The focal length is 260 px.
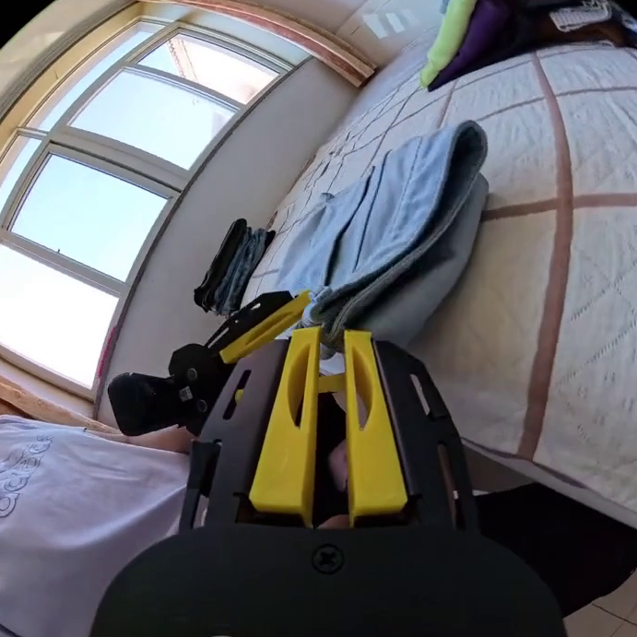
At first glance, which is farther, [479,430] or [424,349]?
[424,349]

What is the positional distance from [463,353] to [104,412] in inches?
67.80

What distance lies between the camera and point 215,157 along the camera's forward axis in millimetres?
1341

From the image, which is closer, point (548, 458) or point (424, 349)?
point (548, 458)

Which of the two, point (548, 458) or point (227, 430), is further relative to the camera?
point (548, 458)

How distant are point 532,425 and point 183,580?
0.186 metres

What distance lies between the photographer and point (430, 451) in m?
0.064

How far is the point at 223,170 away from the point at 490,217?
157.2 centimetres

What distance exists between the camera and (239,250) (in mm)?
997

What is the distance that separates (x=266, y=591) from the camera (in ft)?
0.101

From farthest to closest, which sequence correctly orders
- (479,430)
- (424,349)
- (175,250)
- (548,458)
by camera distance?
(175,250)
(424,349)
(479,430)
(548,458)

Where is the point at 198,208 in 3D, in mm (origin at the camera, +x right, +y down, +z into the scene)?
(-660, -627, 1319)

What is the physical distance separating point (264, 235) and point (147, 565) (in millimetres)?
1110

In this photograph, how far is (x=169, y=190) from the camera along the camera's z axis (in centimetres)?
136.4

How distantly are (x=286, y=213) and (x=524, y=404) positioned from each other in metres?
1.114

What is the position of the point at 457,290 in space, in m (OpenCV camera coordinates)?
(0.110, -0.026, 0.189)

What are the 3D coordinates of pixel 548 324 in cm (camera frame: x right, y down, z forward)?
(13.6, -0.3, 11.8)

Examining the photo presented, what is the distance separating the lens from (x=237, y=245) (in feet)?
3.249

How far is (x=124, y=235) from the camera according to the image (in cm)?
130.0

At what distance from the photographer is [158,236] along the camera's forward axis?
1.244m

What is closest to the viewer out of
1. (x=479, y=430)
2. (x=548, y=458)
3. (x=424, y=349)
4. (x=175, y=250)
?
(x=548, y=458)

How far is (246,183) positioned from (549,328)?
1600mm

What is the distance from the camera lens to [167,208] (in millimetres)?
1306
